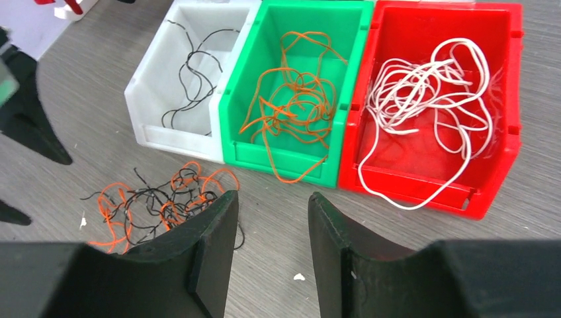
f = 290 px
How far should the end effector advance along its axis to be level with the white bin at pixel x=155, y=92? 0.201 m.
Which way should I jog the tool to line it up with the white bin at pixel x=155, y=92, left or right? Left.
